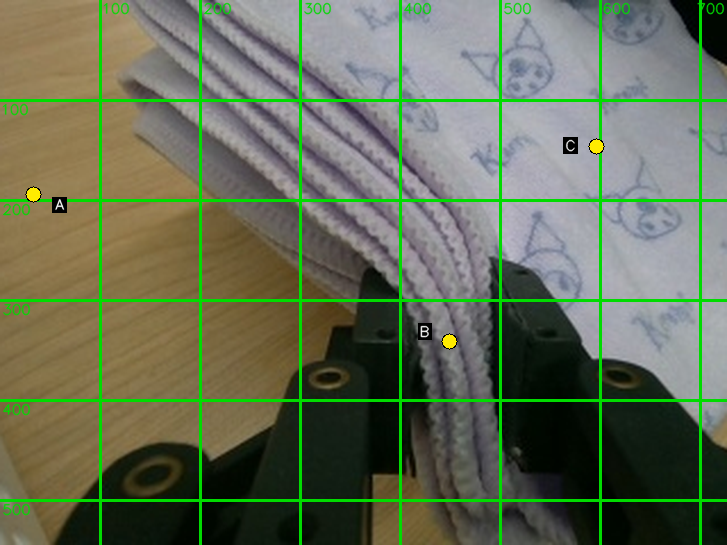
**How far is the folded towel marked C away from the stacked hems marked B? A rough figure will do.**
Around 9 centimetres, point to point.

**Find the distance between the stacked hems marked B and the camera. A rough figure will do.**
I'd estimate 9 centimetres.

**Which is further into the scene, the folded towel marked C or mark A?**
Mark A, it's more distant.

